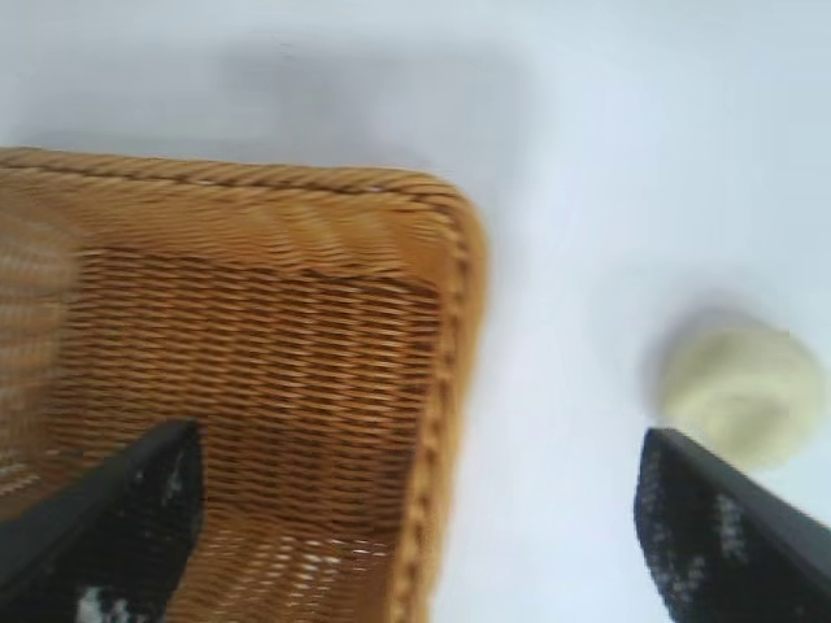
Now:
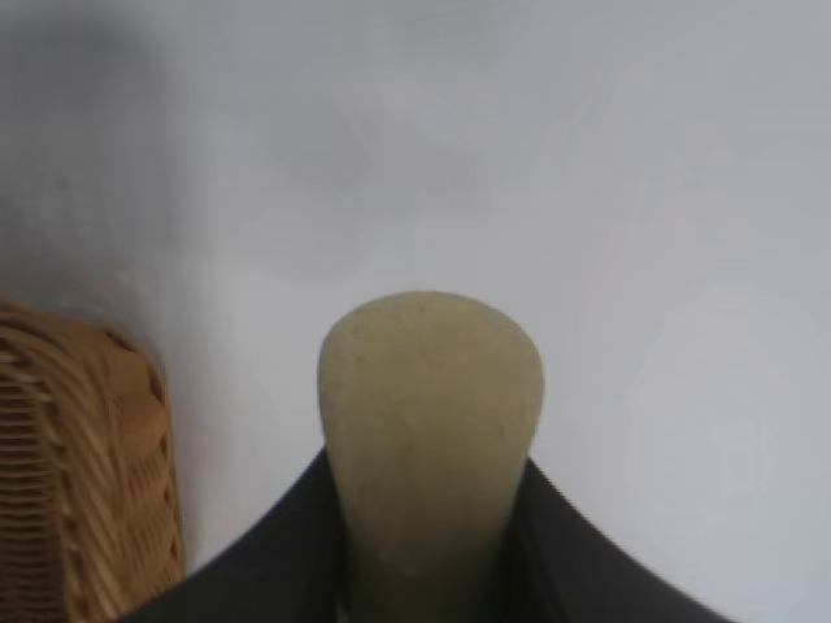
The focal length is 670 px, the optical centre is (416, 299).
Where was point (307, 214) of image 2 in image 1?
[610, 171]
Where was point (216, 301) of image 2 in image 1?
[512, 238]
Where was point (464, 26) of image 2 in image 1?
out of view
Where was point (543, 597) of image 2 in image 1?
on the gripper
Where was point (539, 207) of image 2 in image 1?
out of view
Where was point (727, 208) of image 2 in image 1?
out of view
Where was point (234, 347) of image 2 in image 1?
[519, 279]
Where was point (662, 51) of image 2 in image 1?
out of view
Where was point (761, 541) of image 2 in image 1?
out of view
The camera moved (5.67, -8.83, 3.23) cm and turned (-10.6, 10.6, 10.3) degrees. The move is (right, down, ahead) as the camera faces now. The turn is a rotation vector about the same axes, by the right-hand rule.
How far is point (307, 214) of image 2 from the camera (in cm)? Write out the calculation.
In image 1: (610, 171)
Lens distortion: small
With the camera's turn undone = (610, 171) rotated by (10.6, -10.6, -10.3) degrees = (451, 20)
Shift in y = 20 − 214 = -194 px
Pixels from centre = 20 − 299 = -279 px
Depth = (focal length × move down − pixels from centre × move ahead) ÷ shift = (670 × (-8.83) − (-279) × 3.23) ÷ (-194) = (-5916.1 − (-901.17)) ÷ (-194) = -5014.93 ÷ (-194) = 25.9 cm
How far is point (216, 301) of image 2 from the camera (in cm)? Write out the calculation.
In image 1: (512, 238)
Lens distortion: small
With the camera's turn undone = (512, 238) rotated by (10.6, -10.6, -10.3) degrees = (365, 105)
Shift in y = 105 − 301 = -196 px
Pixels from centre = 105 − 299 = -194 px
Depth = (focal length × move down − pixels from centre × move ahead) ÷ shift = (670 × (-8.83) − (-194) × 3.23) ÷ (-196) = (-5916.1 − (-626.62)) ÷ (-196) = -5289.48 ÷ (-196) = 27.0 cm
